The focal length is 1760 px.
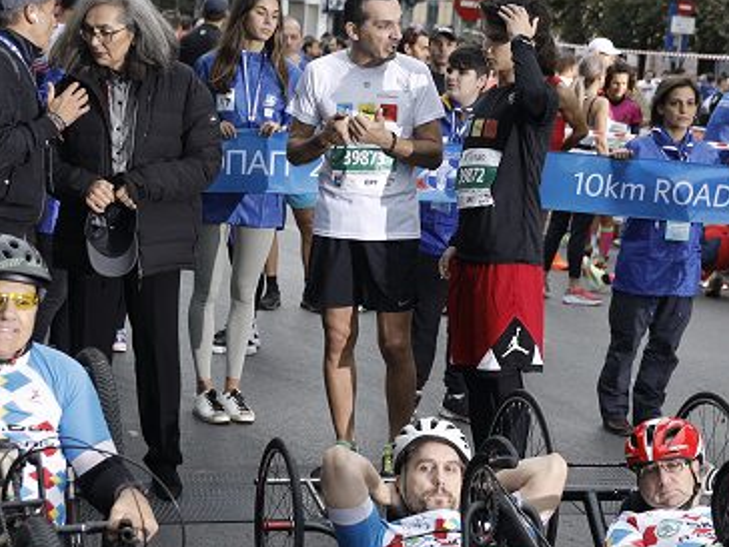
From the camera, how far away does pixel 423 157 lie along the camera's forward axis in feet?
24.5

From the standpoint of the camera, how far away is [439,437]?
5.44 metres

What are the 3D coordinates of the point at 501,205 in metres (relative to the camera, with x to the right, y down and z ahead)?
(0.59, -0.29, 7.50)

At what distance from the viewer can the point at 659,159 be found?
9.79m

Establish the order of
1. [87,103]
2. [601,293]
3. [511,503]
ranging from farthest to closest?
[601,293] → [87,103] → [511,503]

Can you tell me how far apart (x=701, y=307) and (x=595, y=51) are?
244 cm

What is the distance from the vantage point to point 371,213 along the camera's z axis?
7539mm

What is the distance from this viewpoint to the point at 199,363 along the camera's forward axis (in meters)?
9.16

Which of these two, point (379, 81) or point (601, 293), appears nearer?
point (379, 81)

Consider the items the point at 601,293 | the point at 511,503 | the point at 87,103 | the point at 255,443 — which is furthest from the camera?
the point at 601,293

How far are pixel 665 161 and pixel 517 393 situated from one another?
299cm

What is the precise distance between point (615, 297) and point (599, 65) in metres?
4.11

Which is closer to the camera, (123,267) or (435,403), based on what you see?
(123,267)

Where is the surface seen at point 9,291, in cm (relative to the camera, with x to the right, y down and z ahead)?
(-95, 5, 474)

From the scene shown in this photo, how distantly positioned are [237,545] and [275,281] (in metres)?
6.09

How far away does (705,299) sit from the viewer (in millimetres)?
15002

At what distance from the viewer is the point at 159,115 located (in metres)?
6.99

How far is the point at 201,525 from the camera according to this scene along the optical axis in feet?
22.9

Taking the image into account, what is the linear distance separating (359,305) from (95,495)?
10.5ft

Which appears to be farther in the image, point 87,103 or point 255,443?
point 255,443

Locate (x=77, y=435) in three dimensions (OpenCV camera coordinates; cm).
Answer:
(-78, 44, 481)

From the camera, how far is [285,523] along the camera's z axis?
586cm

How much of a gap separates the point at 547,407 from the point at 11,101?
4.17 m
